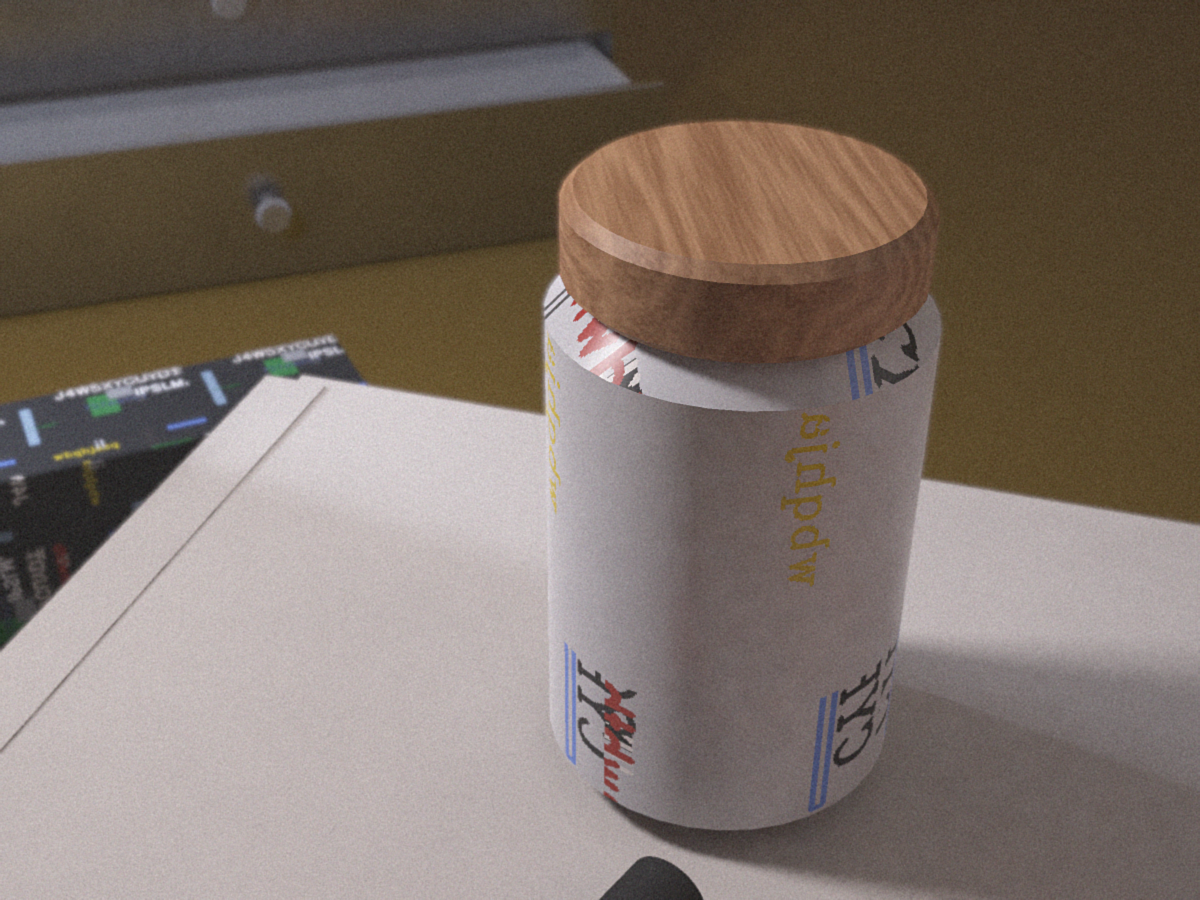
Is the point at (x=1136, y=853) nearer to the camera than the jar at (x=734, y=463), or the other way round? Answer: the jar at (x=734, y=463)
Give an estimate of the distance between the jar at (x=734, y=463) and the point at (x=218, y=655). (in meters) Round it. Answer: 0.13 m
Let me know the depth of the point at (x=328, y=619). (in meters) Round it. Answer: 0.31 m
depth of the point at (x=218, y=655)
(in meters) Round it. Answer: 0.31 m
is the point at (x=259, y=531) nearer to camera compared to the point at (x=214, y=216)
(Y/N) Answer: Y
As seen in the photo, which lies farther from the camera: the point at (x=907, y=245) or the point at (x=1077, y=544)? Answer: the point at (x=1077, y=544)
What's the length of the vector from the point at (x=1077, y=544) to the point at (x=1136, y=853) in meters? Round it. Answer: 0.09 m
